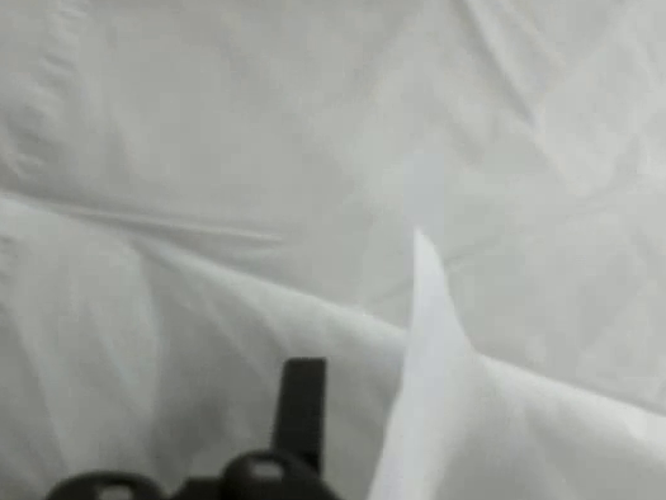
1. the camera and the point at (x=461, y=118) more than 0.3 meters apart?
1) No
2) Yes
1
